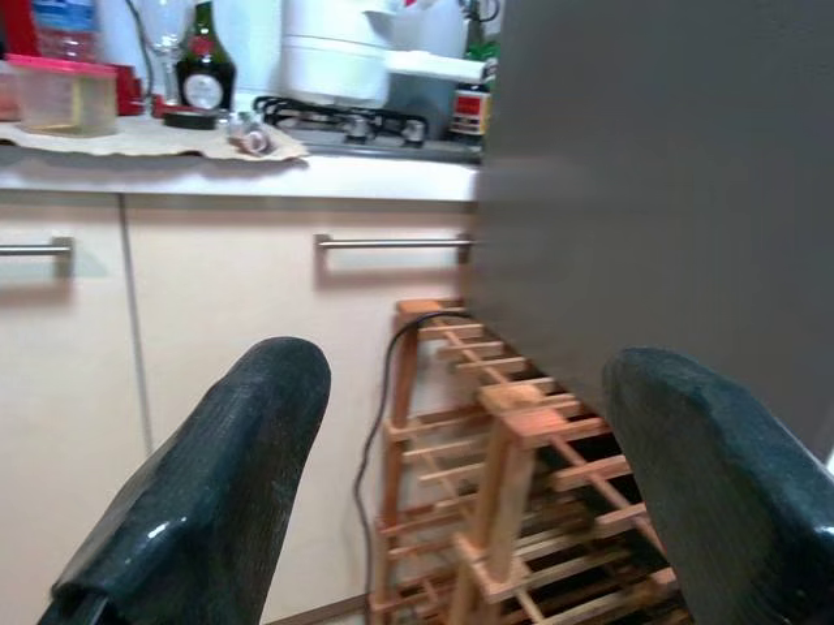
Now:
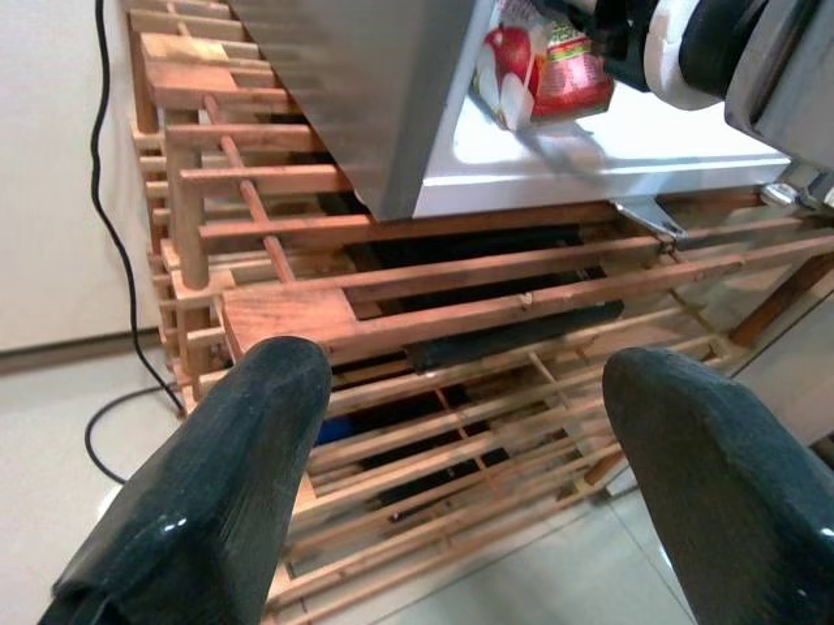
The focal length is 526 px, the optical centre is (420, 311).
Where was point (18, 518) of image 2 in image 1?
out of view
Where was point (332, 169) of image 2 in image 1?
hidden
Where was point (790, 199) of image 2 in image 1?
out of view
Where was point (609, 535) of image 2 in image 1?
out of view
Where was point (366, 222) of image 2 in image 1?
hidden
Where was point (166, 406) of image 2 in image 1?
out of view
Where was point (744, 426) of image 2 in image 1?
on the gripper
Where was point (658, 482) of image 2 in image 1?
on the gripper
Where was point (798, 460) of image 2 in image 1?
on the gripper
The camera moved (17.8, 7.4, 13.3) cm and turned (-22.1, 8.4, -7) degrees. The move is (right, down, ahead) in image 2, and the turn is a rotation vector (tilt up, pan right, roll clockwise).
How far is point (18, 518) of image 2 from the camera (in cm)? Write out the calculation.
Same point in image 1: out of view, so can't triangulate
Depth by eye ~ 69.6 cm
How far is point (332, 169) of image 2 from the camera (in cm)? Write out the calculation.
Same point in image 1: hidden, so can't triangulate
Depth by eye ~ 29.7 cm
